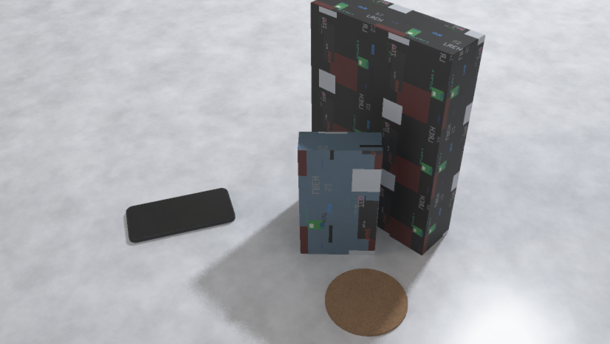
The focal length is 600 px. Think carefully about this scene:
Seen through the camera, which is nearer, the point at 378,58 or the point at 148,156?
the point at 378,58

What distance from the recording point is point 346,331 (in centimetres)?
69.1

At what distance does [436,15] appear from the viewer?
4.377 ft

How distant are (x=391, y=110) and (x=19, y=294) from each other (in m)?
0.505

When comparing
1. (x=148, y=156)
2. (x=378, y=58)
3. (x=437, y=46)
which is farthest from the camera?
(x=148, y=156)

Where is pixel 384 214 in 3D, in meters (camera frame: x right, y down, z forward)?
(0.104, 0.056, 0.794)

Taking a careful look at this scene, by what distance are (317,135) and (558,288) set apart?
13.75 inches

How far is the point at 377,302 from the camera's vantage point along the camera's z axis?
71.8 cm

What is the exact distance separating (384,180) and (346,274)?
0.127 m

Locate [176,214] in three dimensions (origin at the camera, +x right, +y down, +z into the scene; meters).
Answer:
(-0.178, 0.059, 0.837)

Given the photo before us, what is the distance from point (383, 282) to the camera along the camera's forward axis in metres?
0.742

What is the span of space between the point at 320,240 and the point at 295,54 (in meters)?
0.546

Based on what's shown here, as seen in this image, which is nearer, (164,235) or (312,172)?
(312,172)

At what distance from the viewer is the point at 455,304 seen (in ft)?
2.360

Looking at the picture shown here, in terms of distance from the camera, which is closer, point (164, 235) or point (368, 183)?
point (368, 183)

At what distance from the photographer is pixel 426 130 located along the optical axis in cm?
67.1

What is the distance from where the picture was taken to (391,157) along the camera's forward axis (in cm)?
73.3

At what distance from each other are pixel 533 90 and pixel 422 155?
0.497 meters

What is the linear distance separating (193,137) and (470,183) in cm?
44.4

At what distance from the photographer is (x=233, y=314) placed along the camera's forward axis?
712mm

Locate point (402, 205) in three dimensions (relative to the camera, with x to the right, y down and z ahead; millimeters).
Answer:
(122, 42, 760)

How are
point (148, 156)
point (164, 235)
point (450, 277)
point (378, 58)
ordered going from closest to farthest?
point (378, 58) < point (450, 277) < point (164, 235) < point (148, 156)

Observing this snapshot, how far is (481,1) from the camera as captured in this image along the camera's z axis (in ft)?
4.552
